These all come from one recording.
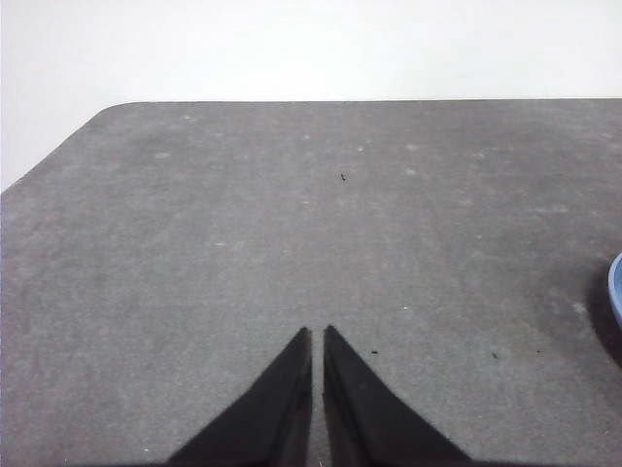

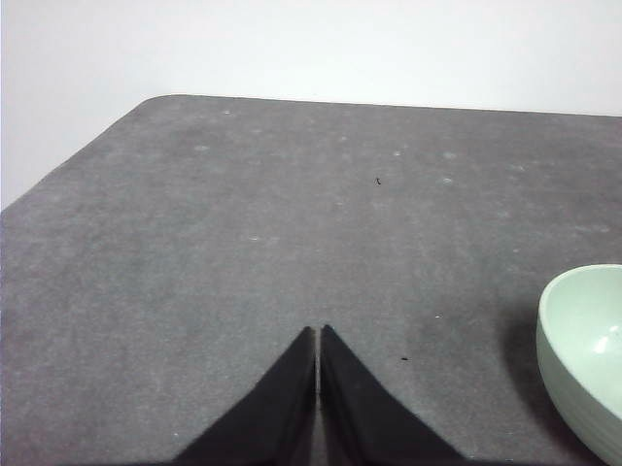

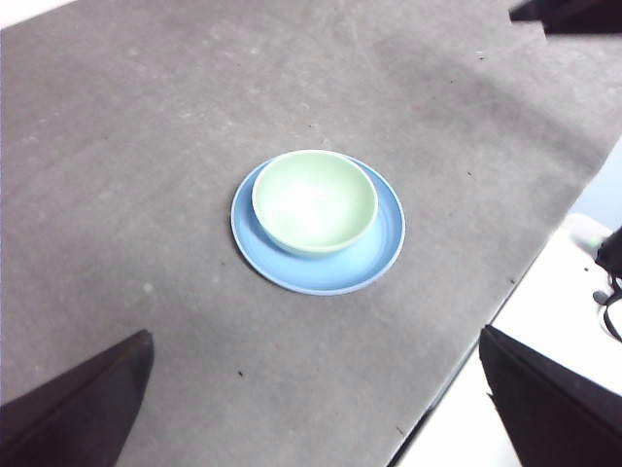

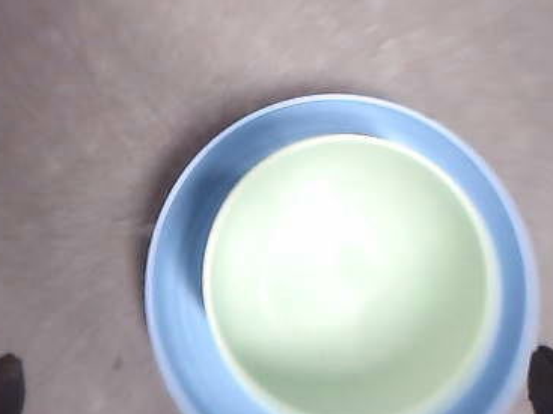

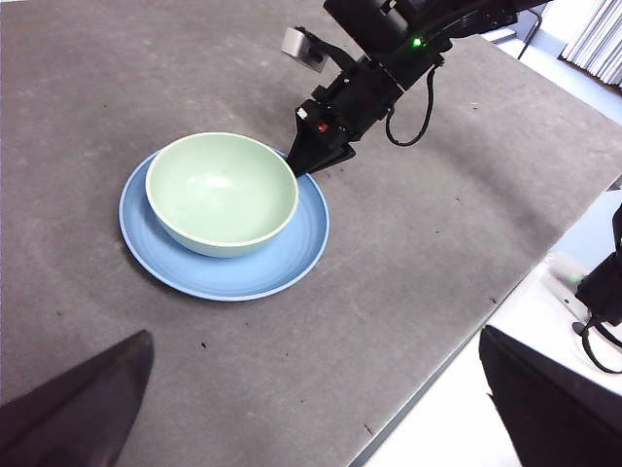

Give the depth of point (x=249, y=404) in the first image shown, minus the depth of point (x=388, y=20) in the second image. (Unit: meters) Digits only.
-0.562

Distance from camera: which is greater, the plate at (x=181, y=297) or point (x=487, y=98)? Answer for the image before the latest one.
point (x=487, y=98)

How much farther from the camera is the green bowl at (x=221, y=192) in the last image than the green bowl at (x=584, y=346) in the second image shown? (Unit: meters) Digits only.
0.212

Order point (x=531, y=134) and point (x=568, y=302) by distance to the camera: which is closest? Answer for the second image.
point (x=568, y=302)

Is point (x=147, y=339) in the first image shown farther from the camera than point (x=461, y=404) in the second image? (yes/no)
Yes.

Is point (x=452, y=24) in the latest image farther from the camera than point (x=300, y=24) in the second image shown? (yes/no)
No.

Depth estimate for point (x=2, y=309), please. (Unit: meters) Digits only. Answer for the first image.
0.305

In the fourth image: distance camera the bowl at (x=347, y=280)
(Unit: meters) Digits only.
0.362

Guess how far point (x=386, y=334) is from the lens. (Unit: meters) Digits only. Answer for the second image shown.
0.287

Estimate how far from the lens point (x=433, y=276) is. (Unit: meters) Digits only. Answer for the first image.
0.335

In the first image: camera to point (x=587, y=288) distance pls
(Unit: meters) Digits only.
0.324

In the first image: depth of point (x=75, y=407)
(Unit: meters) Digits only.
0.239

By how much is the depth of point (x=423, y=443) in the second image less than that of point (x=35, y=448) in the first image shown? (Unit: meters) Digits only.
0.149

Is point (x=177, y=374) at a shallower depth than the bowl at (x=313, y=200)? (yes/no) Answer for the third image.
Yes.

